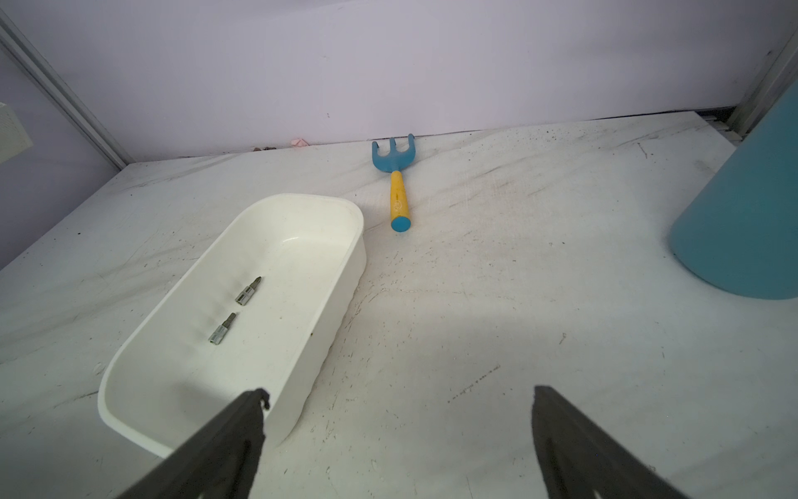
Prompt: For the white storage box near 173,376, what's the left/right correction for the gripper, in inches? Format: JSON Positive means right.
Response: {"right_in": -8.6}

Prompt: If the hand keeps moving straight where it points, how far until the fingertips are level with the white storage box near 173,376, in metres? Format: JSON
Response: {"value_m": 0.126}

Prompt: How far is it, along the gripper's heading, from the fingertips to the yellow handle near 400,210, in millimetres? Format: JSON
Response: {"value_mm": 275}

